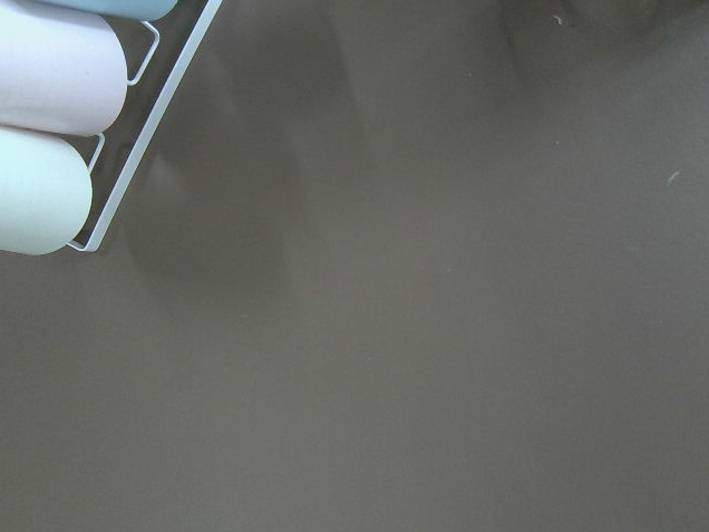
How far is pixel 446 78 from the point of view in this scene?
0.377 metres

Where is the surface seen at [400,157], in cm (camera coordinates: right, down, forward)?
(3.4, -7.9, 38.0)

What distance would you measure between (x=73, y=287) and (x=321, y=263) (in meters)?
0.197

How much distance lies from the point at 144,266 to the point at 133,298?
2.6cm

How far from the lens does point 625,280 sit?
1.188 feet

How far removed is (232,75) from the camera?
39.4cm

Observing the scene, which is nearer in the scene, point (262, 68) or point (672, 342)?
point (672, 342)

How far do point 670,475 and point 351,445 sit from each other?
223 mm

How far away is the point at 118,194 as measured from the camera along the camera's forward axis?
0.398 meters

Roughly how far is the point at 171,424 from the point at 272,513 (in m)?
0.102

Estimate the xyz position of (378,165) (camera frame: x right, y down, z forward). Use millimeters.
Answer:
(18, -74, 382)

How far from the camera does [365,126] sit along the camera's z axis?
383mm

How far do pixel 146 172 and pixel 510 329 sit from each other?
297 mm

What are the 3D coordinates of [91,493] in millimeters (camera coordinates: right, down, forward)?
(-204, 177, 400)

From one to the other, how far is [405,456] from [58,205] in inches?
11.07

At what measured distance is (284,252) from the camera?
1.273 ft

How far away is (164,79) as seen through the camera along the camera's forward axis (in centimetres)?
39.5

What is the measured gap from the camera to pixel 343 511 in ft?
1.247

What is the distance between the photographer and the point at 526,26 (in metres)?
0.372

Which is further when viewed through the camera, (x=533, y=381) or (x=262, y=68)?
(x=262, y=68)
